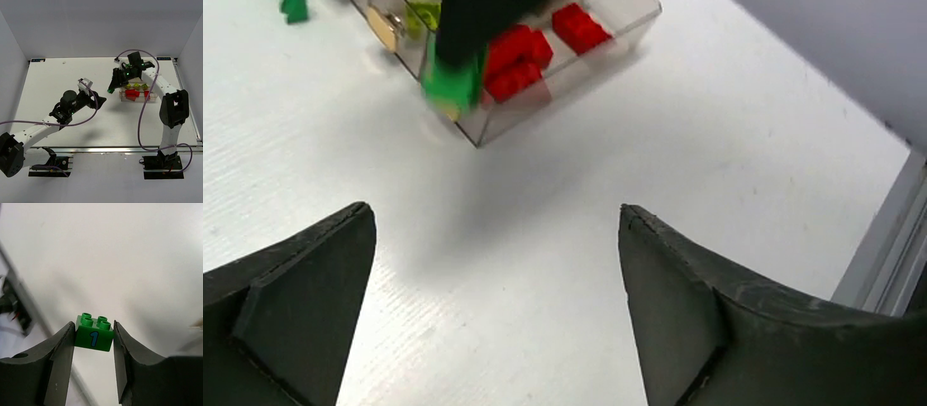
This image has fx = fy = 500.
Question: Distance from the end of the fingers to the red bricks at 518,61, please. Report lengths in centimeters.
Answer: around 31.0 cm

